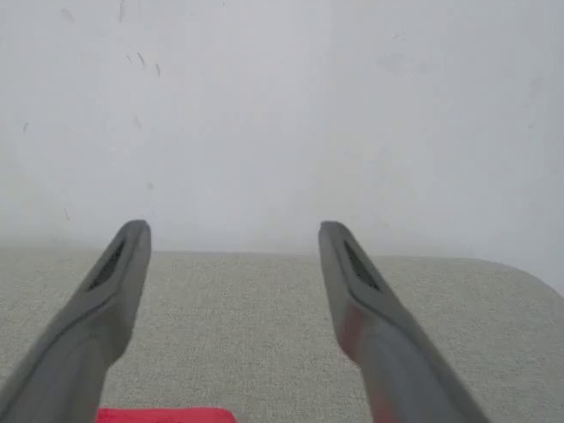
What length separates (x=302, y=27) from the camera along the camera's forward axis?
1.517 feet

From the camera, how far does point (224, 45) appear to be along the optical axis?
0.467 meters

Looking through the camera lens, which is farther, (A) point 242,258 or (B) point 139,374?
(A) point 242,258

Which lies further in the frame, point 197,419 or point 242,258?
point 242,258

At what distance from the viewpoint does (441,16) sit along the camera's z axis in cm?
46.5

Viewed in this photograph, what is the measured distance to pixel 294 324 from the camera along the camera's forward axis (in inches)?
14.76

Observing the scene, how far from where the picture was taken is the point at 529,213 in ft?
1.937

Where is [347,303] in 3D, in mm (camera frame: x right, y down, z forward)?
(12, 18, 85)

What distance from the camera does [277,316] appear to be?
384 millimetres

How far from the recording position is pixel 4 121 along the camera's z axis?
505mm

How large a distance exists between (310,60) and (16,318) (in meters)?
0.398

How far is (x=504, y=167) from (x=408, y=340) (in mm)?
554

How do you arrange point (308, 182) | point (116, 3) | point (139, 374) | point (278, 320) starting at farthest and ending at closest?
point (308, 182) > point (116, 3) > point (278, 320) > point (139, 374)

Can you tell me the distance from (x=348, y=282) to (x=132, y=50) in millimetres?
466

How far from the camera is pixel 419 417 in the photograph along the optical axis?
0.066m

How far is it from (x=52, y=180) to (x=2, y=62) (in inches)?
6.45

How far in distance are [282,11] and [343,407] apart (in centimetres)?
38.5

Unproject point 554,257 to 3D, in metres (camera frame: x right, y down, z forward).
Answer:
(0.374, 0.062, 0.624)

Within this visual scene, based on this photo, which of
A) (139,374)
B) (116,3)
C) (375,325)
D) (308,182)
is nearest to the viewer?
(375,325)

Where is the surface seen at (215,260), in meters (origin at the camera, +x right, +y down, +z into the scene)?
(-0.072, 0.053, 0.455)

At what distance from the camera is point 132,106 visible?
50.1 cm

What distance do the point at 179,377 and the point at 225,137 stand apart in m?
0.303

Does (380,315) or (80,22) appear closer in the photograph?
(380,315)
